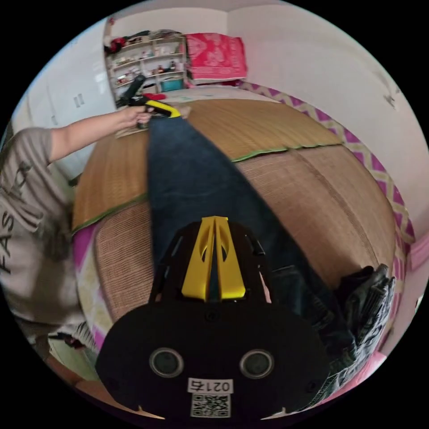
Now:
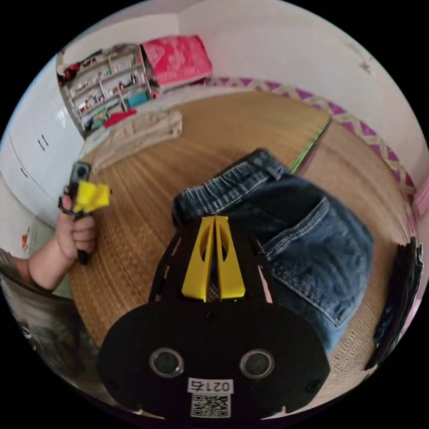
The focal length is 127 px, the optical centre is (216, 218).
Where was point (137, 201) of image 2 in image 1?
[136, 159]
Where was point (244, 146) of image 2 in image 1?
[217, 140]
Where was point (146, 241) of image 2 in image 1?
[131, 177]
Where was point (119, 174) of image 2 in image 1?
[133, 142]
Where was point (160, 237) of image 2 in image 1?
[138, 177]
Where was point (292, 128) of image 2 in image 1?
[277, 135]
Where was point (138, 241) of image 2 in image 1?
[127, 177]
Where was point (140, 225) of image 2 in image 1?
[132, 170]
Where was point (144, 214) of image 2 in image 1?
[136, 166]
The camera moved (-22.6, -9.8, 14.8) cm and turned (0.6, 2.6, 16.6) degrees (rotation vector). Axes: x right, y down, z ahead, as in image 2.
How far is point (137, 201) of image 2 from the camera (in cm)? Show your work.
In image 1: (136, 159)
Lens distortion: too large to triangulate
Depth ~ 30.8 cm
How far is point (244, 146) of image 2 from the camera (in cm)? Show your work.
In image 1: (217, 140)
Lens distortion: too large to triangulate
Depth ~ 40.0 cm
